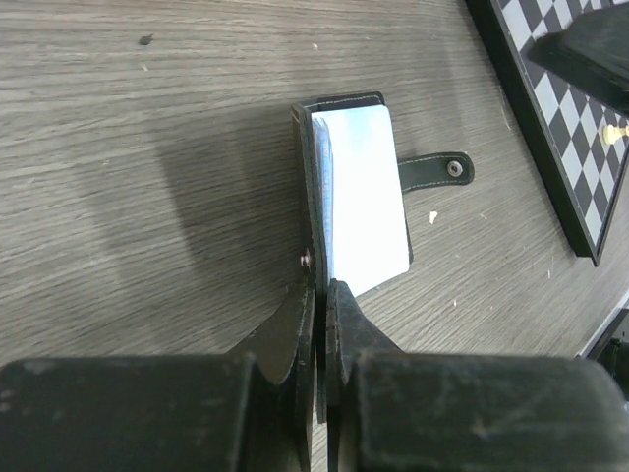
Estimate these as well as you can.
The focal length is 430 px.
Which is further into the scene, the spot at pixel (425, 117) or the spot at pixel (535, 322)?
Options: the spot at pixel (535, 322) | the spot at pixel (425, 117)
the spot at pixel (535, 322)
Of the spot at pixel (514, 410) and the spot at pixel (114, 163), which lies nearer to the camera?
Options: the spot at pixel (514, 410) | the spot at pixel (114, 163)
the spot at pixel (514, 410)
Tell me if the spot at pixel (600, 151) is farther away than the spot at pixel (351, 154).
Options: No | Yes
Yes
What's the depth to the spot at pixel (251, 130)?
Options: 0.199 m | 0.397 m
0.199 m
